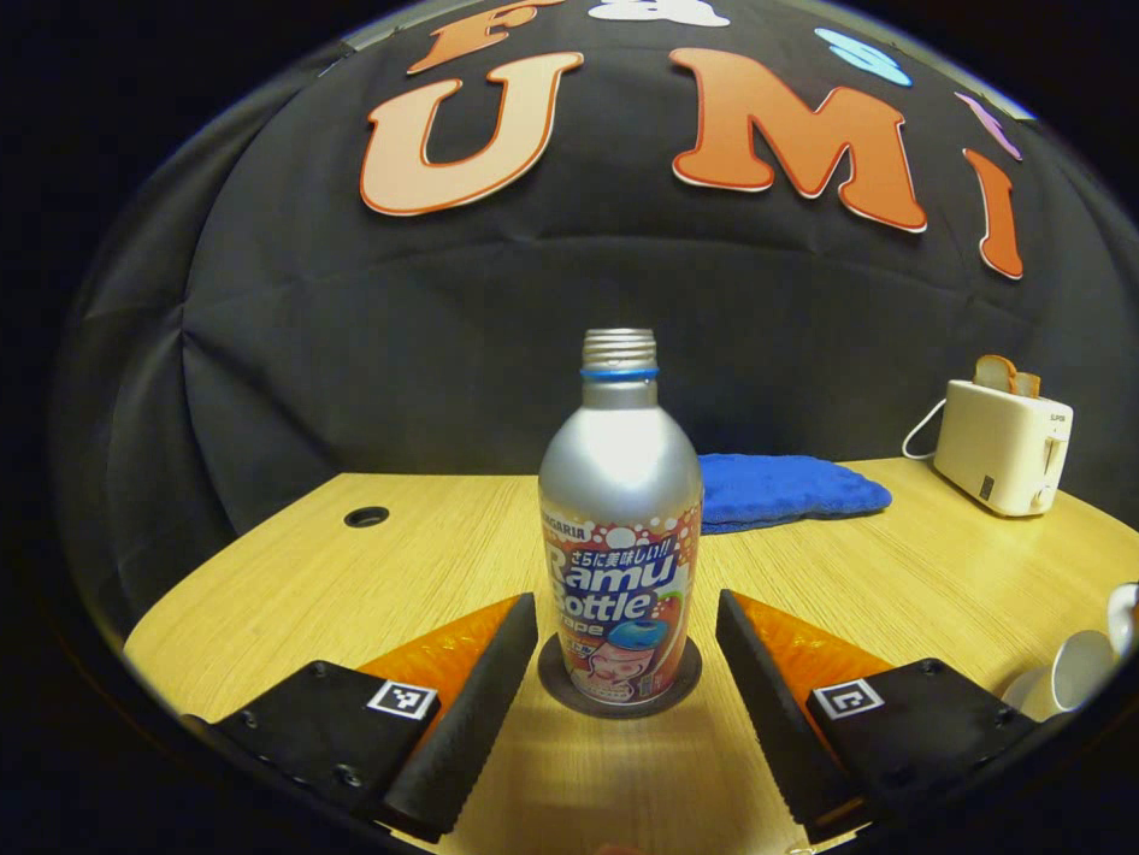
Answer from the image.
Prompt: Quick check: width of the bottle? [centimeters] Use a full sentence.
Response: The true width of the bottle is 5.0 cm.

Prompt: Camera-wise, the bottle or the blue cloth, which is closer? Use a full sentence.
Response: Comparing the bottle with the blue cloth, the nearer to the camera is the bottle.

